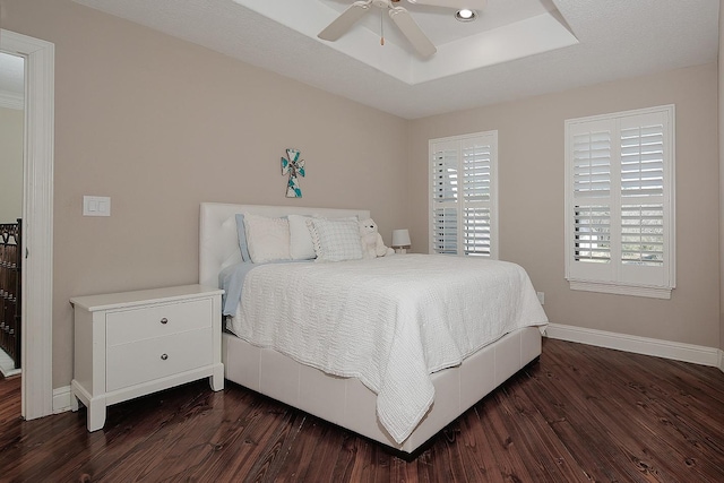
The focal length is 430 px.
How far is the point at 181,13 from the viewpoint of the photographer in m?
2.62

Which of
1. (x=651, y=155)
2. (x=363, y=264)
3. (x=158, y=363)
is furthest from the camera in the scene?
(x=651, y=155)

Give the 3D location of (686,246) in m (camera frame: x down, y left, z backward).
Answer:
(0.04, -2.59, -3.46)

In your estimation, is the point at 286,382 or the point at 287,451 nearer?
the point at 287,451

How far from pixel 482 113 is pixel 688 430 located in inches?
130

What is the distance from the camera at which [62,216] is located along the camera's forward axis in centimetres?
246

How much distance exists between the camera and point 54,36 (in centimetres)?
242

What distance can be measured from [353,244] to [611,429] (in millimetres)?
2021

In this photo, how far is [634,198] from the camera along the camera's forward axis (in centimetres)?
365

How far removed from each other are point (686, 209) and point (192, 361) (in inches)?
151

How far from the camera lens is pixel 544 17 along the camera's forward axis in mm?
3168

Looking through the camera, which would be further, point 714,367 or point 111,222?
point 714,367

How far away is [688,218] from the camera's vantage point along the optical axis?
3445 mm

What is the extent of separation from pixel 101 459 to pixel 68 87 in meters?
2.00

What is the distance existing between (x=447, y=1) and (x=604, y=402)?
8.25ft

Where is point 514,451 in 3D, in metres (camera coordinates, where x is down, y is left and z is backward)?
(1.00, -0.73, -2.06)

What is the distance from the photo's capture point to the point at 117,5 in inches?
100

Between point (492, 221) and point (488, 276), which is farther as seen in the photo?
point (492, 221)

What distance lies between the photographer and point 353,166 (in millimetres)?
4469

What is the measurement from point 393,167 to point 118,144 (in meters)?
2.98

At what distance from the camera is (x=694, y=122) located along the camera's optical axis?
11.1 feet

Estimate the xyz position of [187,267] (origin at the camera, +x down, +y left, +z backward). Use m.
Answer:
(0.18, 1.23, -3.04)

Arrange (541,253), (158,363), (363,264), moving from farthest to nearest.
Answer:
(541,253), (363,264), (158,363)
